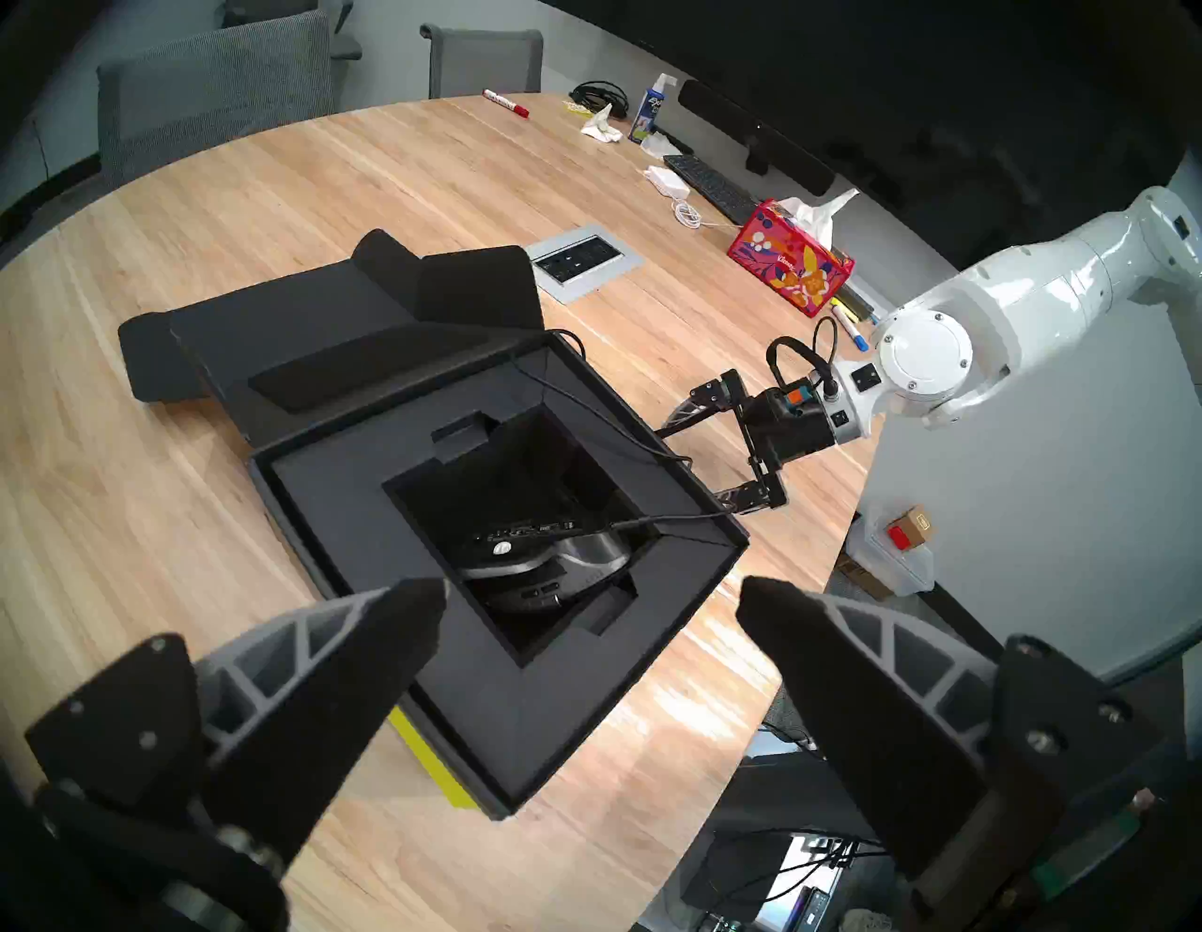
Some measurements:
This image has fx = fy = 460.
Any idea how wide the red floral tissue box is?
(A) 4 centimeters
(B) 12 centimeters
(C) 7 centimeters
(B)
What's the physical length of the red floral tissue box?
(A) 22 centimeters
(B) 15 centimeters
(A)
